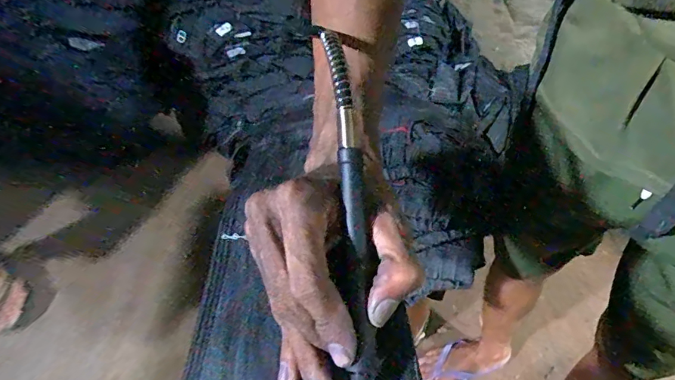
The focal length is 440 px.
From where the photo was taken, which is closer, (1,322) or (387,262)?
(387,262)

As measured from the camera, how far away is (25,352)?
138.4 centimetres

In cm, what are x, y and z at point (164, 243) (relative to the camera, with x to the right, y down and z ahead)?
(-55.4, 17.7, 151.2)

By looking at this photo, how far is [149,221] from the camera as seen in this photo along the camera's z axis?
1.507m

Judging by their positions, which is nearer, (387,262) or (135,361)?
(387,262)

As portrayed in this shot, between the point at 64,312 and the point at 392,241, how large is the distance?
1.536m

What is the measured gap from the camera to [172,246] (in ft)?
4.982

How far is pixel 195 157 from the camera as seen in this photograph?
157.3 cm

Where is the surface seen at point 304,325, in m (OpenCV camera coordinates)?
(-0.017, 0.072, 0.235)

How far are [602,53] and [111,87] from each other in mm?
828

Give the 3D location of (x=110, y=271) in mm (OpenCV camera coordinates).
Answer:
(-725, 268, 1525)

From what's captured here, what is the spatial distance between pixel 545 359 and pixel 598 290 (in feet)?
0.774

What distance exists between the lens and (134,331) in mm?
1293

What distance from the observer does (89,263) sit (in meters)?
1.463

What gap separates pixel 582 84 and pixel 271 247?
36.3cm

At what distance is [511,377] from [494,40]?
68.07 inches

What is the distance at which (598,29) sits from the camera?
1.297 ft

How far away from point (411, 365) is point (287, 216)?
0.115m

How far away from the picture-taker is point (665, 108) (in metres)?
0.352

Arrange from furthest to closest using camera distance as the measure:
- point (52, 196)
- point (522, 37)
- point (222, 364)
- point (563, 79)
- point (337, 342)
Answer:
point (522, 37)
point (52, 196)
point (563, 79)
point (222, 364)
point (337, 342)

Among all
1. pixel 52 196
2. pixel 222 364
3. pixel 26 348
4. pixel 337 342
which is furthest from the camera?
pixel 52 196

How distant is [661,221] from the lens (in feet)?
1.232

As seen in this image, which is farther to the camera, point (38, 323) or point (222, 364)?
point (38, 323)
